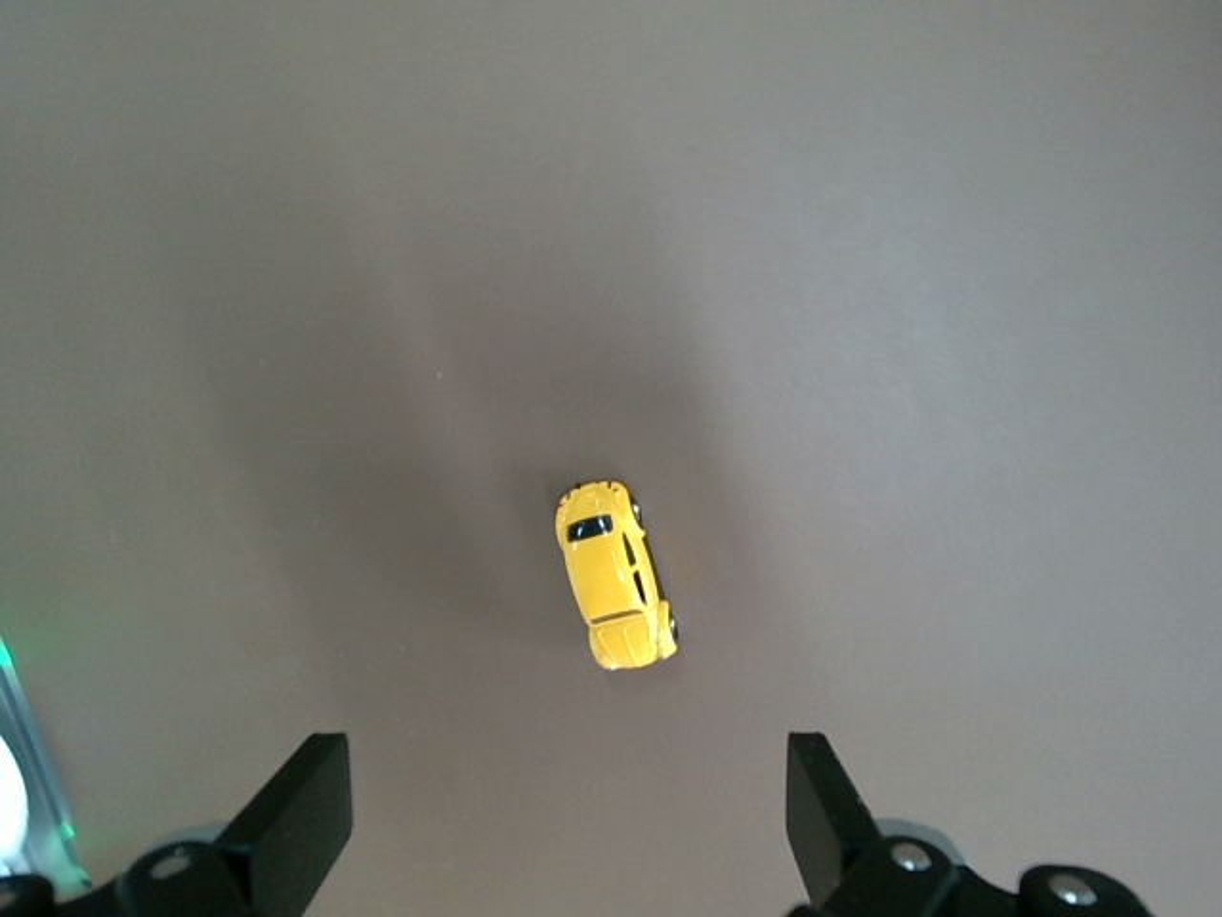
Q: Let's figure out how wide the car @ (x=615, y=577) is. Answer in millimeters. Just the number.
A: 49
Q: How long is the car @ (x=615, y=577) from one end to the other (millimeters)? Just the number.
A: 106
